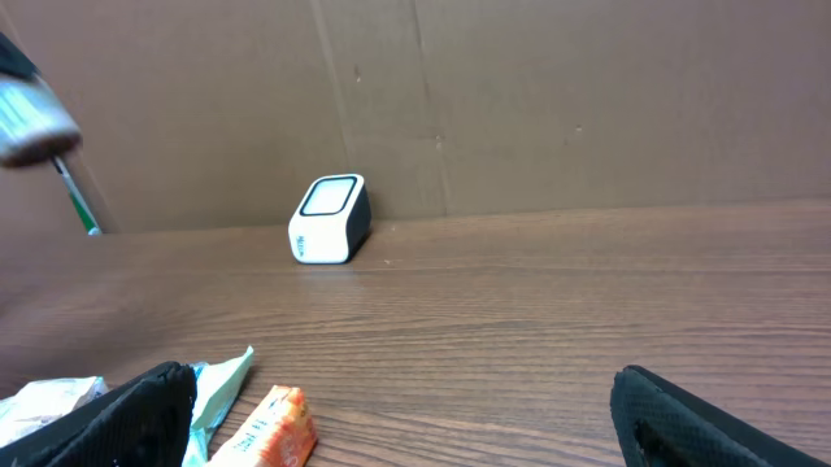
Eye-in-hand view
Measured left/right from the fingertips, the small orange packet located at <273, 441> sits 3.5 inches to the left.
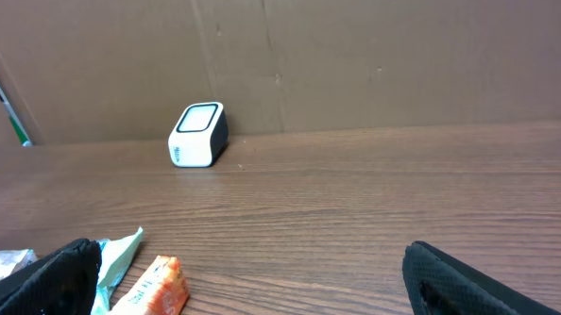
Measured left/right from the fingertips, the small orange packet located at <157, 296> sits 3.5 inches to the left.
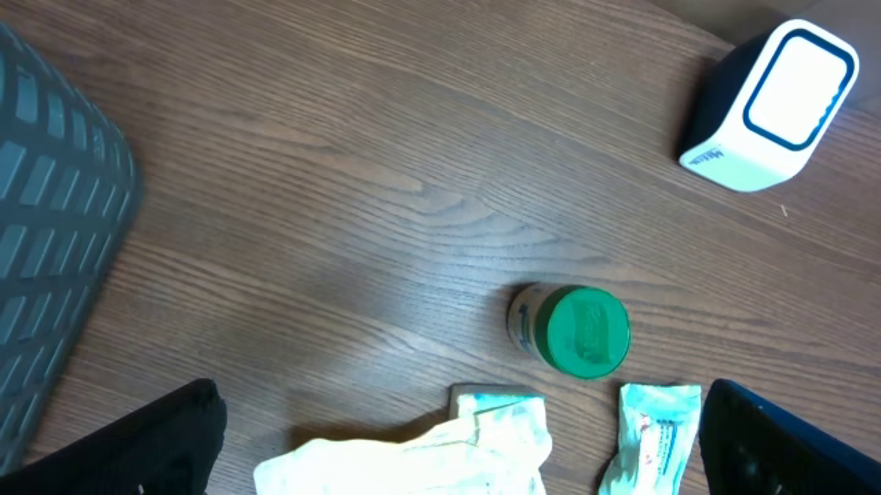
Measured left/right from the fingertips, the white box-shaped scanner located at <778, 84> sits 10.9 inches to the right.
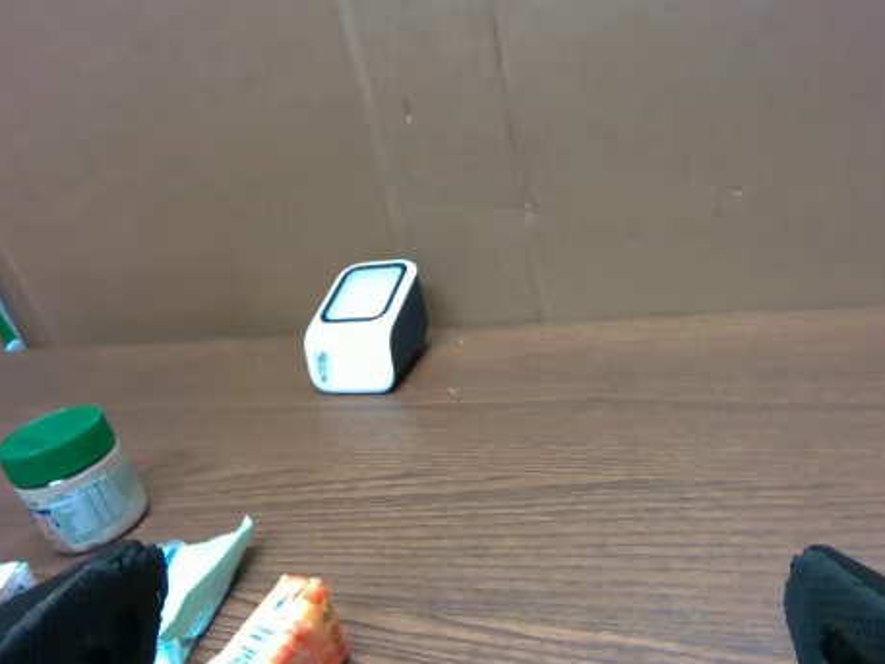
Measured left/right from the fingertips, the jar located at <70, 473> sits 10.9 inches to the left.
